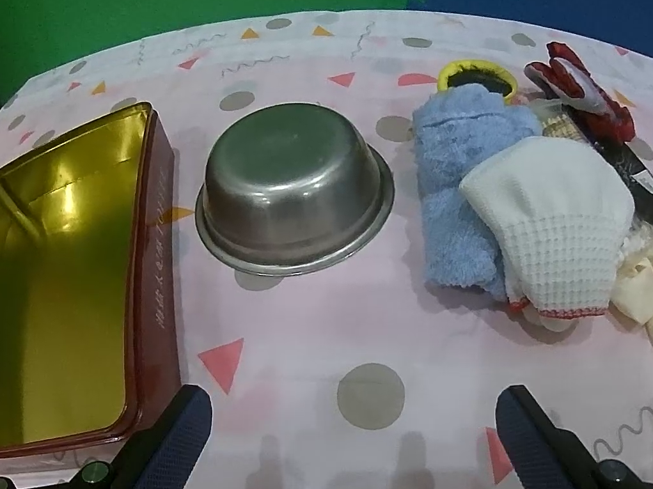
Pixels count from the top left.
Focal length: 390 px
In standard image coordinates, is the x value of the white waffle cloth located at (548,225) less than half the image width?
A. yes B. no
B.
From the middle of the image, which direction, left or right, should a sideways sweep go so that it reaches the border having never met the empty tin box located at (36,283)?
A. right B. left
A.
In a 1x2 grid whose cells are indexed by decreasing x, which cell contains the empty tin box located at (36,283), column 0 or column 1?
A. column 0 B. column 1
B.
